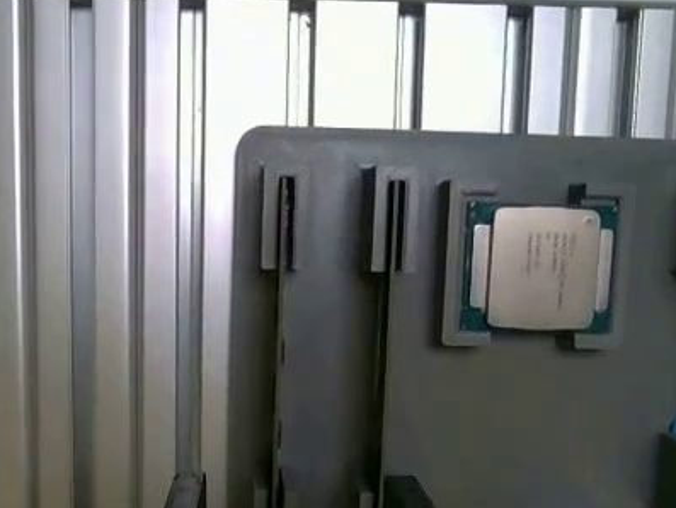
[request] distance from camera to the processor chip near (542,266)?
[reply] Approximately 22.9 cm.
[request] Looking at the picture, what's the actual width of the processor chip near (542,266)?
[reply] Approximately 3.8 cm.
